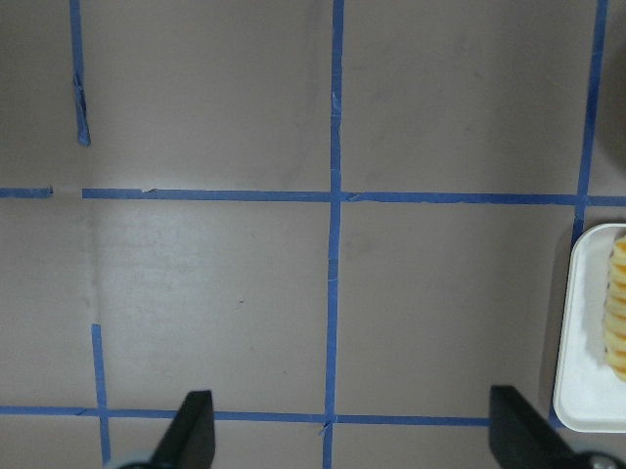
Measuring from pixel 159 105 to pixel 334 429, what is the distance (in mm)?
376

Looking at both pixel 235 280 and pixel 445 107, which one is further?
pixel 235 280

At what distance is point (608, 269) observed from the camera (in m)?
0.444

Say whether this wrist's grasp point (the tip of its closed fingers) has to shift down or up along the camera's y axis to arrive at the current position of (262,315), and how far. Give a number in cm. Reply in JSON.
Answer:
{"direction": "down", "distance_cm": 2.5}

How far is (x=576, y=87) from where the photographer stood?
0.419 meters

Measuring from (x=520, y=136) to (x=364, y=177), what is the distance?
151 millimetres

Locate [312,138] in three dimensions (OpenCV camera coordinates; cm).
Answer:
(-0.2, -9.2, 43.3)

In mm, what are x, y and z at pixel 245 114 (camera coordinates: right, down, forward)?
(-66, -113, 430)

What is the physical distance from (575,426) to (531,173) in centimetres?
27.2

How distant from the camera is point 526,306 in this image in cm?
45.9

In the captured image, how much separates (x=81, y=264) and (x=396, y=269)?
1.043 feet

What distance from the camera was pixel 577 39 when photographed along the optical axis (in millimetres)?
411

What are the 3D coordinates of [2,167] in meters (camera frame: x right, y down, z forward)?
(-0.306, -0.066, 0.443)

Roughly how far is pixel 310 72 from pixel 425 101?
0.363 ft

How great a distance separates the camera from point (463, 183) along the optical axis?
437 mm

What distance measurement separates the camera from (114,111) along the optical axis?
0.432 m

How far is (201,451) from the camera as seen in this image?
129mm

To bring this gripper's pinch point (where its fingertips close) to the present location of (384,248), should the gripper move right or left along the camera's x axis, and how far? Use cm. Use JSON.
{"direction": "right", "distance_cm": 5.7}

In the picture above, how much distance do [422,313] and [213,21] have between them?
1.130ft

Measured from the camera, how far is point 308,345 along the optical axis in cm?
47.2

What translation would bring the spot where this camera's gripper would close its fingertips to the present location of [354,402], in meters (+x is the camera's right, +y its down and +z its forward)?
(0.030, 0.120, 0.322)

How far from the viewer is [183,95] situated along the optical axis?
42.8 centimetres

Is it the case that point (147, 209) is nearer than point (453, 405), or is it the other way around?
point (147, 209)

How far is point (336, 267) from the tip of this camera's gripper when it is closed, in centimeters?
29.7
